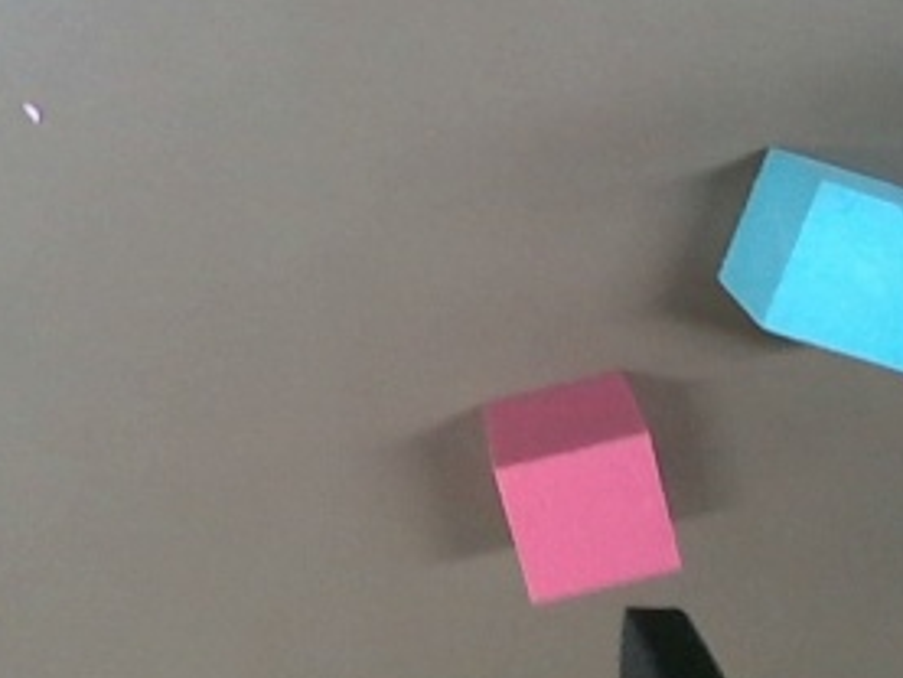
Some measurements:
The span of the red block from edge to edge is 2.4 inches.
